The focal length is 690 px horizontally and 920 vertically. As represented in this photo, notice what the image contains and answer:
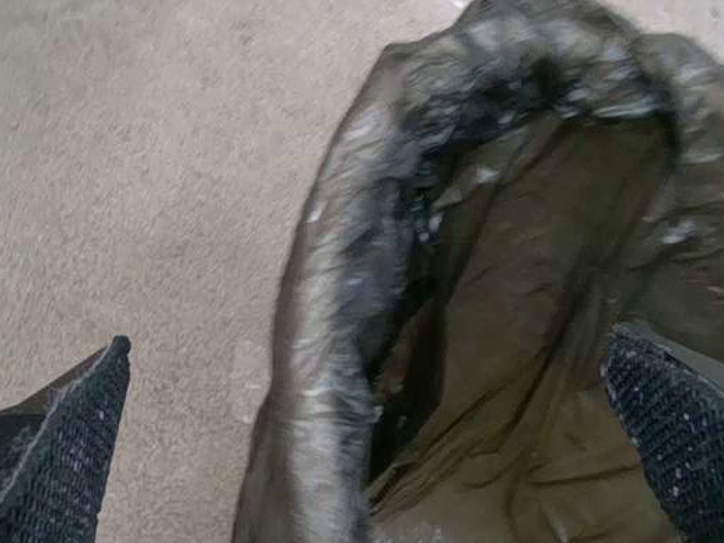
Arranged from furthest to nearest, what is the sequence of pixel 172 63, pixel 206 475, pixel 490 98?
pixel 172 63 → pixel 206 475 → pixel 490 98

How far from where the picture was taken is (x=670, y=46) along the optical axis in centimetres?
23.5

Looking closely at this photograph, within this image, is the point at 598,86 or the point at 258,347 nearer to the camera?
the point at 598,86

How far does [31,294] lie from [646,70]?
1.077 feet

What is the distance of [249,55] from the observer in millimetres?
548

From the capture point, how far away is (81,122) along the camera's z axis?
0.453m

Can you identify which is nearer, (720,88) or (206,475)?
(720,88)

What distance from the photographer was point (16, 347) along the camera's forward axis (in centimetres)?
36.7

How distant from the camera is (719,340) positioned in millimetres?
273

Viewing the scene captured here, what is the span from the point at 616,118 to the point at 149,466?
0.885 feet

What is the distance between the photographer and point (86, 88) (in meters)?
0.467

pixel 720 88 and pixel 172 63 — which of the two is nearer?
pixel 720 88

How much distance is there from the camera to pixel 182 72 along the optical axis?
509mm

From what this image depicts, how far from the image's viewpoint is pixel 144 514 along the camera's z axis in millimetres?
357

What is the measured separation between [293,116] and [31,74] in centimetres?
19.1

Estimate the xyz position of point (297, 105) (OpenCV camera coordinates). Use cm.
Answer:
(-5.2, -9.8, 54.6)

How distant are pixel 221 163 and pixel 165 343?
123mm

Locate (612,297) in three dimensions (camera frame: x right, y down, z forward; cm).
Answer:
(10.1, 0.8, 28.6)

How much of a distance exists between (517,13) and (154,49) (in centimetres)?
36.0

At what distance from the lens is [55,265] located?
0.399 m

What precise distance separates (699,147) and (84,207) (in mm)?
343

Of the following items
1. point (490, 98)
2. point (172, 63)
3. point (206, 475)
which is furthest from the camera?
point (172, 63)

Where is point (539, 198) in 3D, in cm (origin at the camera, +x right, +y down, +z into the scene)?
(6.5, -2.0, 25.8)
